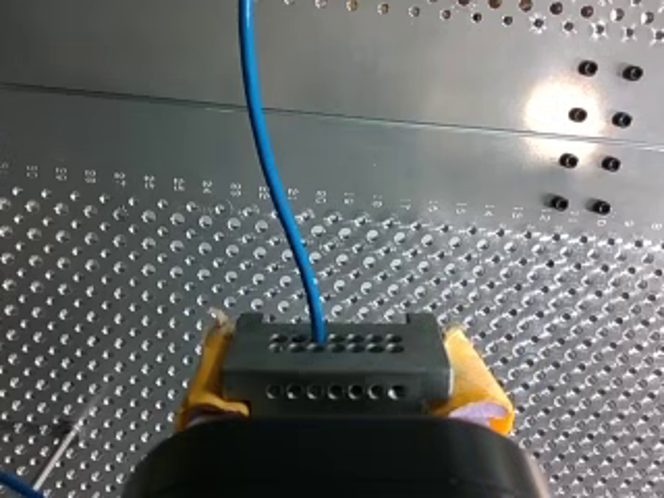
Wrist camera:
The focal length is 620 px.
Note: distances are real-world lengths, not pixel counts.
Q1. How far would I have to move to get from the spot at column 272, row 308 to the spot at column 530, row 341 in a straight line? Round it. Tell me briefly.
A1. ~20 cm

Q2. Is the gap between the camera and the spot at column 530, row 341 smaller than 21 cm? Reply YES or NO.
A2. NO.

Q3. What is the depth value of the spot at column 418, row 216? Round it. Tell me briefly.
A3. Approximately 44 cm.

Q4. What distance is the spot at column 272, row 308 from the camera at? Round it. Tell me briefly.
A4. 46 cm, roughly.

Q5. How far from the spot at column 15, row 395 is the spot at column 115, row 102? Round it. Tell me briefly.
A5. 24 cm or so.

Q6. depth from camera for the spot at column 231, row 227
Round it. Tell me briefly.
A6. That's 45 cm.

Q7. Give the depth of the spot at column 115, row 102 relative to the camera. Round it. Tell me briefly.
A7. Close to 42 cm.

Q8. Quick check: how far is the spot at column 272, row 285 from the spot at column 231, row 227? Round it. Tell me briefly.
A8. 5 cm

